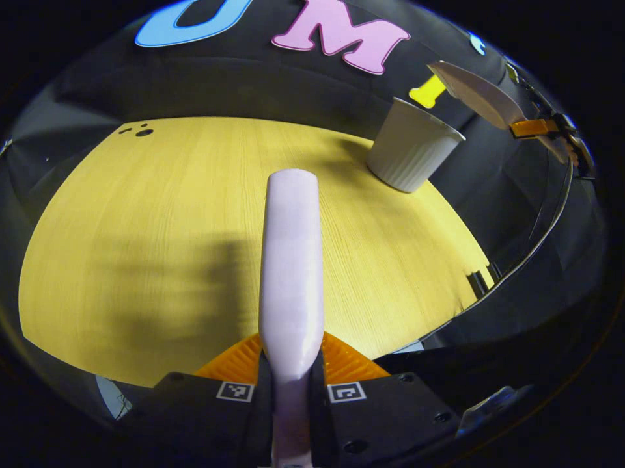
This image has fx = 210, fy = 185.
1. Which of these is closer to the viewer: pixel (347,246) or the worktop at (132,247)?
worktop at (132,247)
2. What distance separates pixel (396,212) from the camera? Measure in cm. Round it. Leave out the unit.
46
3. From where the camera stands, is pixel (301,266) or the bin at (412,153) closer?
pixel (301,266)
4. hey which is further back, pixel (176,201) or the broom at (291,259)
pixel (176,201)
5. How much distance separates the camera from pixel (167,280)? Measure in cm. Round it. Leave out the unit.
20
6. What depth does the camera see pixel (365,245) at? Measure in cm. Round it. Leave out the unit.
35
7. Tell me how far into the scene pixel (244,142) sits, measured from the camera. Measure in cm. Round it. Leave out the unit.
46
